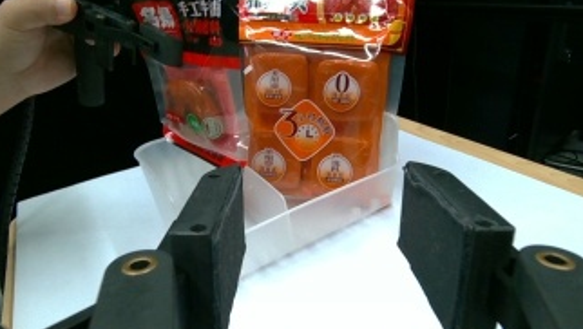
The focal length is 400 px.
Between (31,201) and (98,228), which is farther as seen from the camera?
(31,201)

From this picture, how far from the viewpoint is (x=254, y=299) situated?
0.313 m

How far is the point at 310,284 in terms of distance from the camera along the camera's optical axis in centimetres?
32.1

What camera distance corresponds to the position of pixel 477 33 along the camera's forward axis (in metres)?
1.512

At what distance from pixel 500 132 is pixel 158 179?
1576 mm

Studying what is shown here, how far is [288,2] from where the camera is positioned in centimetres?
39.3

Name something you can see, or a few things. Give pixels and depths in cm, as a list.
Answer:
- tall orange bag (324, 65): 38.5 cm

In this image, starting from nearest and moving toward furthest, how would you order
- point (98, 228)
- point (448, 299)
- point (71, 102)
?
point (448, 299) → point (98, 228) → point (71, 102)

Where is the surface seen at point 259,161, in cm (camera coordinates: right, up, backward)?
(-3.3, 0.3, -40.7)

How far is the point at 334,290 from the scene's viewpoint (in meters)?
0.313

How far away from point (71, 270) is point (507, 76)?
1.593 metres

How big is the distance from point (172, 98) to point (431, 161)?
0.323 meters

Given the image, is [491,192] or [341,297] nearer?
[341,297]

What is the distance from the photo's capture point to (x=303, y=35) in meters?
0.388

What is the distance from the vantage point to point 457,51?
1.591 metres

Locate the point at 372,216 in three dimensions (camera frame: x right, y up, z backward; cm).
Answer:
(8.1, -5.2, -39.8)

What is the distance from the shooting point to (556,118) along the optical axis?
1.668 metres

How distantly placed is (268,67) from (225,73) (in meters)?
0.125
